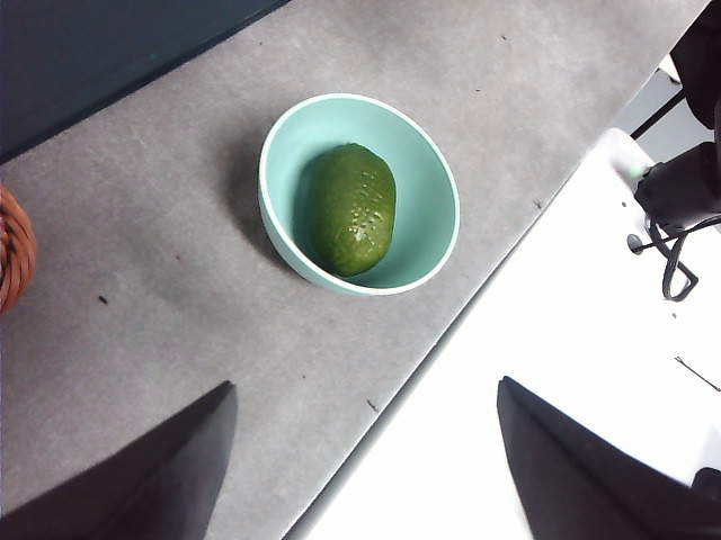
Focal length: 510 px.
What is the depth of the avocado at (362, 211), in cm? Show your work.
Real size ≈ 5.1 cm
Opposite edges: (307, 208), (395, 213)
Size in pixels = √((395 - 307)² + (213 - 208)²) = 88 px
Distance from the camera = focal length · real size / size in pixels = 510 · 5.1 / 88 = 29.6 cm
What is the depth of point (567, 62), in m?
0.485
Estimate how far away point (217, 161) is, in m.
0.309
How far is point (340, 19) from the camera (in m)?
0.383
